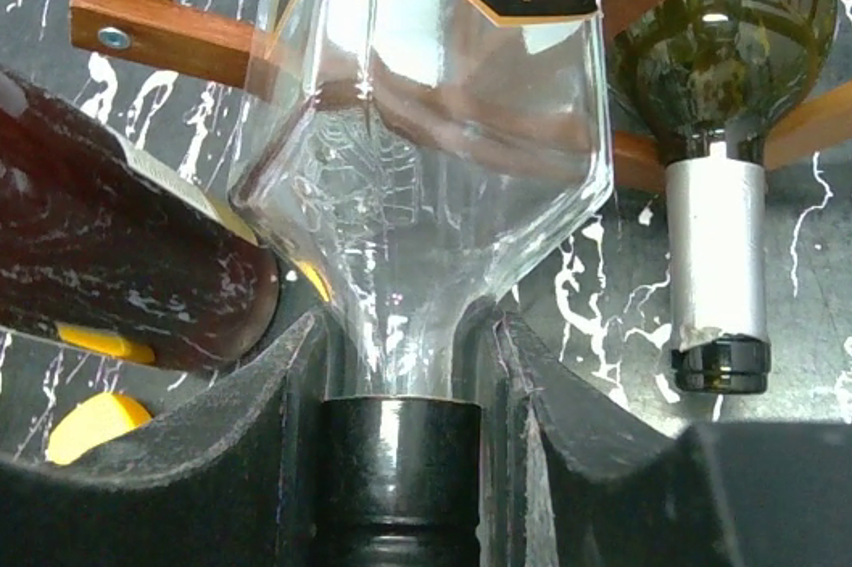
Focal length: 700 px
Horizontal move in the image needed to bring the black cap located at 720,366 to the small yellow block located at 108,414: left.
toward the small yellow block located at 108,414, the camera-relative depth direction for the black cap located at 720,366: farther
